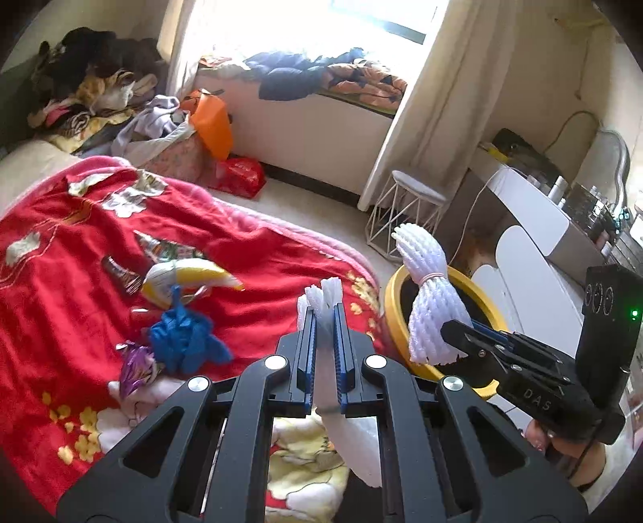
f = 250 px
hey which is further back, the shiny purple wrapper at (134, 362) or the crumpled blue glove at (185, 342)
The crumpled blue glove
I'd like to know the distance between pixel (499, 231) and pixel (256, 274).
Roughly 62.5 inches
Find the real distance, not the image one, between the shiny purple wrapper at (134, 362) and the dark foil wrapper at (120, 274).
Roughly 5.6 inches
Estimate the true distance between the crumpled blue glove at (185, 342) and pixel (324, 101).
Roughly 57.0 inches
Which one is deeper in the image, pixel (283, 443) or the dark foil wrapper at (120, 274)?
The dark foil wrapper at (120, 274)
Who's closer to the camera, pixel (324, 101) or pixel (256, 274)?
Pixel (256, 274)
